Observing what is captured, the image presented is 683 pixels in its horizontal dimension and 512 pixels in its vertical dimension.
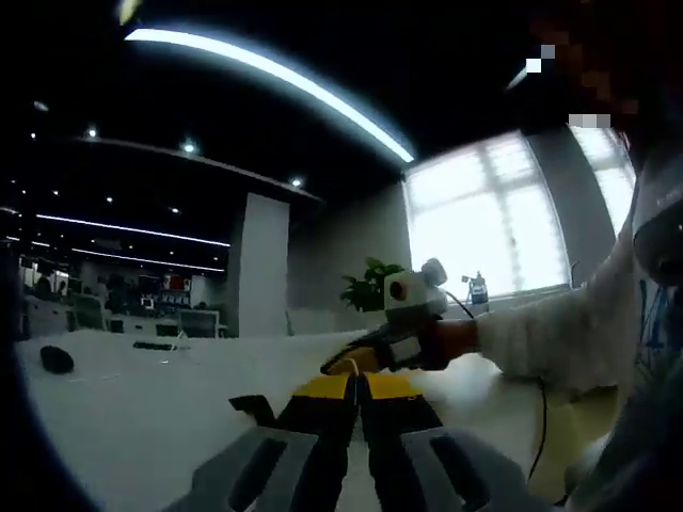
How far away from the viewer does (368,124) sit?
172.8cm

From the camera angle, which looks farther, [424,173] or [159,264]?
[159,264]

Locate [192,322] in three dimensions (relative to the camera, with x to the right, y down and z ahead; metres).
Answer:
(-1.429, 0.488, 1.622)

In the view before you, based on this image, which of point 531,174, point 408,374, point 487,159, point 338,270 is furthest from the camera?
point 338,270

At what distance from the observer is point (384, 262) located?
103.76 inches

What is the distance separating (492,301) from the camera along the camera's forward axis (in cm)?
175.1

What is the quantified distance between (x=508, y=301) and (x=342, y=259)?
7.077ft

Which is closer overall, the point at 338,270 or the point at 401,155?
the point at 401,155

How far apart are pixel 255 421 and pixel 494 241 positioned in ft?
7.235

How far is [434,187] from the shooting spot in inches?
90.47

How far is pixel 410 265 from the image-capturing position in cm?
240.3

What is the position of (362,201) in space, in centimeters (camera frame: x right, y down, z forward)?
(14.4, -92.8, 303.3)

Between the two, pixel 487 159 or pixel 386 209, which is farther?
pixel 386 209

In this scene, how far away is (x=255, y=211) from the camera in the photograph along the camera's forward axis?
271.5 cm

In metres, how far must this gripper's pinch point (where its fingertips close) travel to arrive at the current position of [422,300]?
0.163

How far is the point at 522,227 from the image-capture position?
1609mm

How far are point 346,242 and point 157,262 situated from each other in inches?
177.84

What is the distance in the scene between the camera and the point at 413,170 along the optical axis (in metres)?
2.483

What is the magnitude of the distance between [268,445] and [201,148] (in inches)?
119.61

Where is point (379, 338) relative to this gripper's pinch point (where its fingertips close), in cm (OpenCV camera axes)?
(3.4, 2.9, 12.2)

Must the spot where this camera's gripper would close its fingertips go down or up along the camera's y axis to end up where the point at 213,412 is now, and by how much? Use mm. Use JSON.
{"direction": "down", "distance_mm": 115}

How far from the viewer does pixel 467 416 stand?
0.177 meters

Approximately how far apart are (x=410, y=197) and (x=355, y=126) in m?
1.038

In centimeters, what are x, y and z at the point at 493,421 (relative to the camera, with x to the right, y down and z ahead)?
(14.0, 15.1, 15.1)

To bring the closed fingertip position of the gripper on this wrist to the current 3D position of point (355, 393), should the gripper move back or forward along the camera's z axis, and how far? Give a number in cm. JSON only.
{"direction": "back", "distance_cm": 2.4}

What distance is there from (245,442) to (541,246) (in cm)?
223.3

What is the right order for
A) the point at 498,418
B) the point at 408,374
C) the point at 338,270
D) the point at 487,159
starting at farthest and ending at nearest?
the point at 338,270, the point at 487,159, the point at 408,374, the point at 498,418
